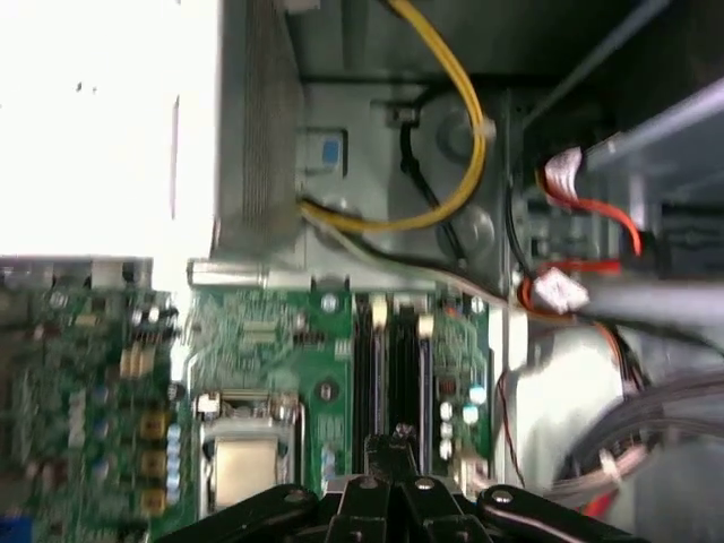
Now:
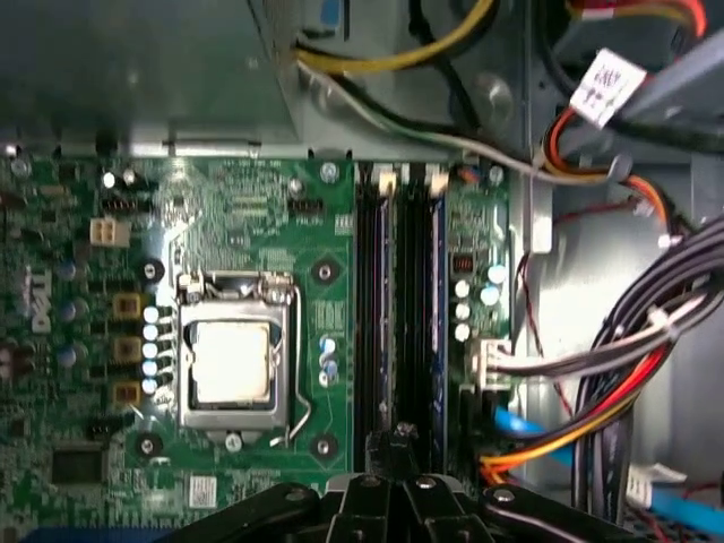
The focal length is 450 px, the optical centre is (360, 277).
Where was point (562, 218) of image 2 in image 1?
[538, 334]
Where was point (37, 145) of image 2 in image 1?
[70, 277]
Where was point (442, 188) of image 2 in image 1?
[428, 330]
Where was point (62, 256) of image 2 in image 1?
[95, 377]
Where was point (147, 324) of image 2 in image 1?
[170, 439]
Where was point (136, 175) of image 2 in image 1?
[159, 307]
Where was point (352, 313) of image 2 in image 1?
[350, 428]
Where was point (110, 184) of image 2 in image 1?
[138, 317]
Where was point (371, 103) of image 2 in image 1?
[367, 246]
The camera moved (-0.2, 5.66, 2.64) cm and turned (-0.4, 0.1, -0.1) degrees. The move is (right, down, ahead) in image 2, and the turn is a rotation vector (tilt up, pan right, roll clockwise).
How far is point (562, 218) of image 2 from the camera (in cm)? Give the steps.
In image 1: (538, 334)
Lens distortion: small
Corrected for the turn = (538, 334) rotated by (0.4, -0.1, 0.1) degrees = (537, 331)
Parallax in y = 331 − 218 = 113 px
Pixels from centre = 331 − 277 = 54 px
Depth = (focal length × move down − pixels from centre × move ahead) ÷ parallax = (450 × 5.66 − 54 × 2.64) ÷ 113 = (2547 − 142.56) ÷ 113 = 2404.44 ÷ 113 = 21.3 cm
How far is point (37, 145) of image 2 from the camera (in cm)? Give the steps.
In image 1: (70, 277)
Lens distortion: small
Corrected for the turn = (70, 277) rotated by (0.4, -0.1, 0.1) degrees = (69, 273)
Parallax in y = 273 − 145 = 128 px
Pixels from centre = 273 − 277 = -4 px
Depth = (focal length × move down − pixels from centre × move ahead) ÷ parallax = (450 × 5.66 − (-4) × 2.64) ÷ 128 = (2547 − (-10.56)) ÷ 128 = 2557.56 ÷ 128 = 20.0 cm
